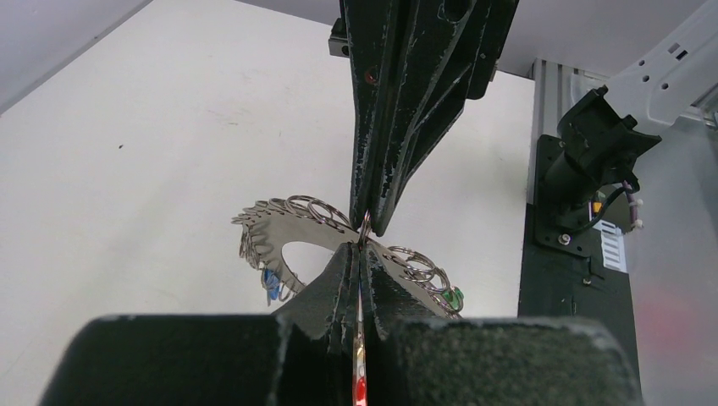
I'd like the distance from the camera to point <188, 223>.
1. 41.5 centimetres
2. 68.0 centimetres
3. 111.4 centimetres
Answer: 1
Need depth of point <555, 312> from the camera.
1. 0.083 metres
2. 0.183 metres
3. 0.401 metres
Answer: 3
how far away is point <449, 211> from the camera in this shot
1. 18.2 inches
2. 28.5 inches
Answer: 1
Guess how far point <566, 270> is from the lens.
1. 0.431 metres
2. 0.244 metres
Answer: 1
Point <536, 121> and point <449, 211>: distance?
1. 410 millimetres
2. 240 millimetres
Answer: 2
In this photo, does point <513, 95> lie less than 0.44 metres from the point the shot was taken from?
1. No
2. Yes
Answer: 1
